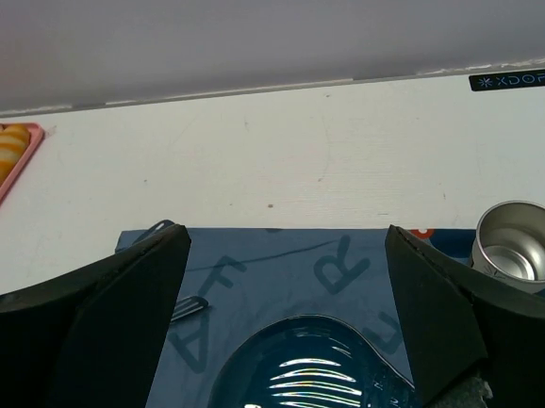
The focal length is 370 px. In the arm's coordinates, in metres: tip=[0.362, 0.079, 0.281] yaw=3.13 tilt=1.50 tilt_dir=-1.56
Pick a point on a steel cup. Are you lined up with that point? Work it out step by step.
Steel cup: at (523, 245)
Going straight down, the gripper lands at: (348, 357)
Gap right in the picture ≈ 0.183 m
Gap up in the picture ≈ 0.099 m
Picture right, in the arm's axes = (cos(yaw), sin(yaw)) = (cos(3.13), sin(3.13)) = (-1.000, 0.012)
Picture up, in the arm's axes = (-sin(yaw), cos(yaw)) = (-0.012, -1.000)
Move = gap right × picture right + gap up × picture up = 0.183 × (-1.000, 0.012) + 0.099 × (-0.012, -1.000) = (-0.184, -0.097) m
Target = tip + move = (0.362, 0.079) + (-0.184, -0.097) = (0.178, -0.018) m
Distance to move = √((-0.184)² + (-0.097)²) = 0.208 m
Lined up (within 0.02 m)? 0.208 ≥ 0.02, so no
